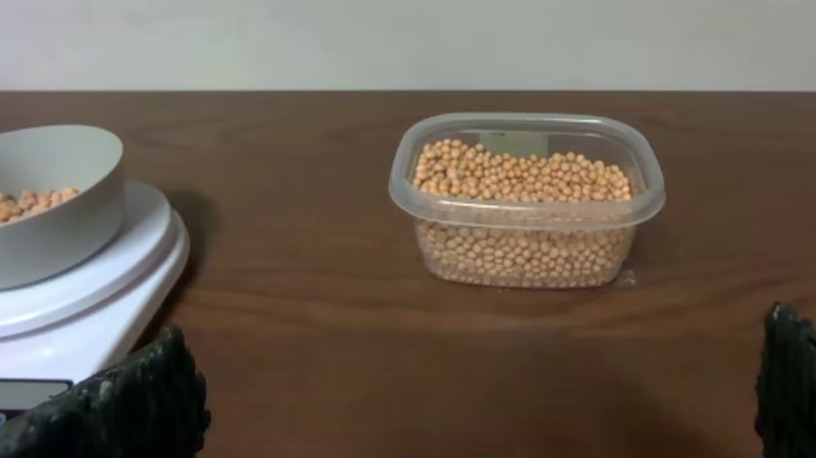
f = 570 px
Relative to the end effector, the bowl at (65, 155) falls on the left.
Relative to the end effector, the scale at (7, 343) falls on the left.
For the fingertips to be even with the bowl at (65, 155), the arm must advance twenty-six centimetres.
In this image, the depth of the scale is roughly twenty-nine centimetres.
